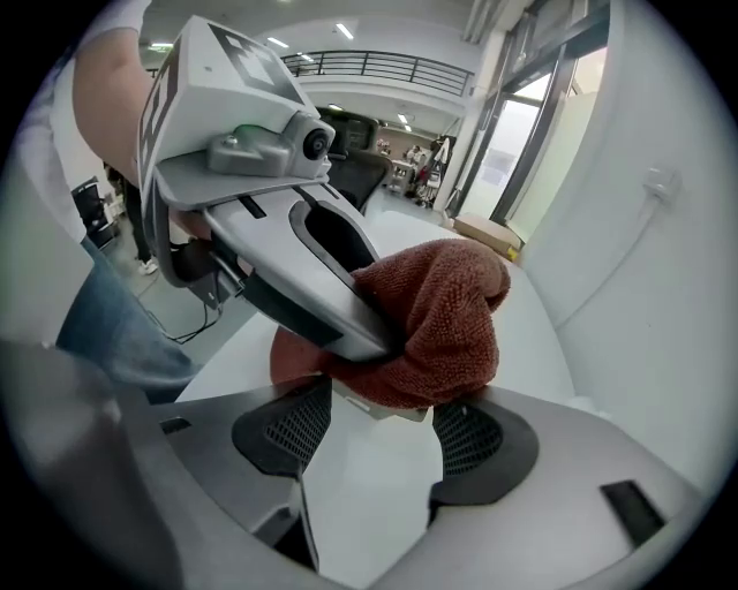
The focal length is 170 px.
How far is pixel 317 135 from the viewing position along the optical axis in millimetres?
87

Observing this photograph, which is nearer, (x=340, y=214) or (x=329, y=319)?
(x=329, y=319)

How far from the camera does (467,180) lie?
2.437 meters

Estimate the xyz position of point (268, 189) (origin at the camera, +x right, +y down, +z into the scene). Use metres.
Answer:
(-0.058, -0.056, 0.077)

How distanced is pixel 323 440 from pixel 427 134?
4771 millimetres

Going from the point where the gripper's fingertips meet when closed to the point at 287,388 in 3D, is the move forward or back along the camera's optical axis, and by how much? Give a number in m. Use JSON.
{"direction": "back", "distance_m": 0.051}

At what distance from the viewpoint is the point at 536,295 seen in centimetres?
45.9

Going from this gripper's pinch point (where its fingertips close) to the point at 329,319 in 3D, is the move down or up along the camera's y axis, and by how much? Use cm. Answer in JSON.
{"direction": "up", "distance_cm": 4.0}

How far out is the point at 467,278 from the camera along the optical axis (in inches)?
2.44

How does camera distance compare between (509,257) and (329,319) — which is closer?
(329,319)

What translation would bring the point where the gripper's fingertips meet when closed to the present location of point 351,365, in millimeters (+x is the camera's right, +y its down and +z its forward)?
(-8, -9, -8)

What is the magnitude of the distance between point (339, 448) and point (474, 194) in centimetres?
290.0

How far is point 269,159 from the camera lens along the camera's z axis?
71 mm

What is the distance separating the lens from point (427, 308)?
2.77 inches

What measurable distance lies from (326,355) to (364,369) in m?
0.028

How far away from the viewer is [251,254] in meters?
0.062

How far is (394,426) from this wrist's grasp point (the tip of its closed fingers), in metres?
0.106

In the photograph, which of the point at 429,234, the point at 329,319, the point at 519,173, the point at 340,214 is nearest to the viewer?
the point at 329,319

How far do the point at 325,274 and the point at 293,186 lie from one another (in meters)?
0.067

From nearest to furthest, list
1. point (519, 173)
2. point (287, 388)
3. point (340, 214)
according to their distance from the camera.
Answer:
point (287, 388) < point (340, 214) < point (519, 173)

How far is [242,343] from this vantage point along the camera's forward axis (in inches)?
6.90

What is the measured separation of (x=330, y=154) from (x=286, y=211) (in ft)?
2.153

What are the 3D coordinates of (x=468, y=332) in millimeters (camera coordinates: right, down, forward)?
(37, 16, 63)

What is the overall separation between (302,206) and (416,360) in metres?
0.106

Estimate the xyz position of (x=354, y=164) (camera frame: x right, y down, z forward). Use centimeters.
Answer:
(-8.5, -51.7, 60.5)

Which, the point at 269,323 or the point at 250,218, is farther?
the point at 269,323

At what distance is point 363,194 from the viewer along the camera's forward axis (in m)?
0.804
